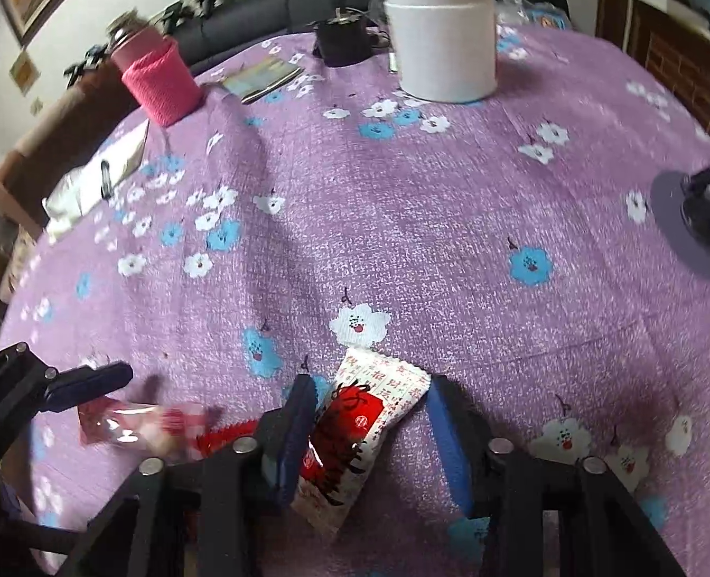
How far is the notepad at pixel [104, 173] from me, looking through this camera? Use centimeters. 33.5
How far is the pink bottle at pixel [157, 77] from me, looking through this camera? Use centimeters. 28.0
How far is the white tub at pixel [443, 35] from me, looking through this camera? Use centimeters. 16.7
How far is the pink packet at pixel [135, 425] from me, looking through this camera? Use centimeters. 12.5
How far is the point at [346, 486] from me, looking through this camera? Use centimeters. 10.4
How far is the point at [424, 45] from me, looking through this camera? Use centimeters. 17.9
